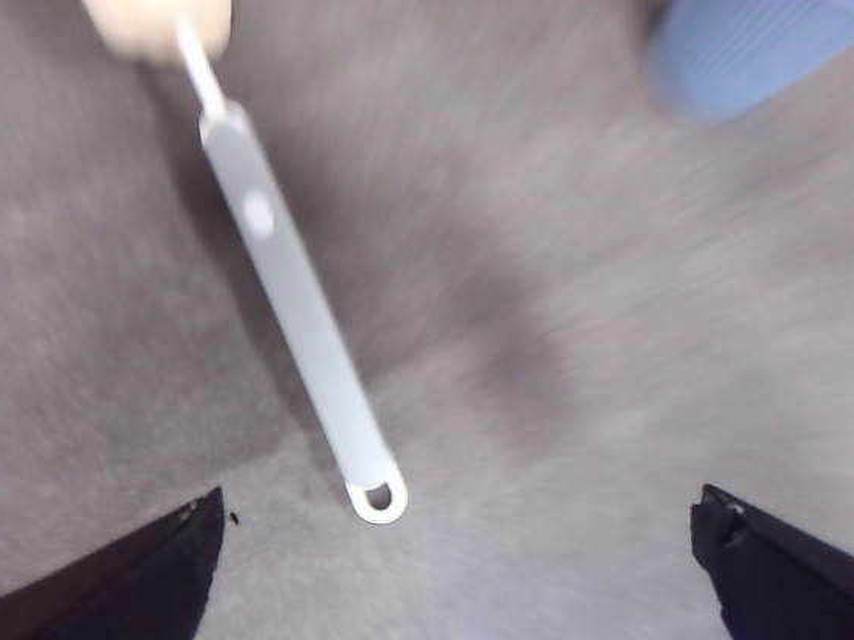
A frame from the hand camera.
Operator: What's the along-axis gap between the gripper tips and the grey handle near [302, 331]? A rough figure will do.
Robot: 13 centimeters
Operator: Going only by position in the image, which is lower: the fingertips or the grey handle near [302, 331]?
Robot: the fingertips
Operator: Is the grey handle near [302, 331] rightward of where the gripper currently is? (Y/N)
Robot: N
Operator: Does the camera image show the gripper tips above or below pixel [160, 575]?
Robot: above
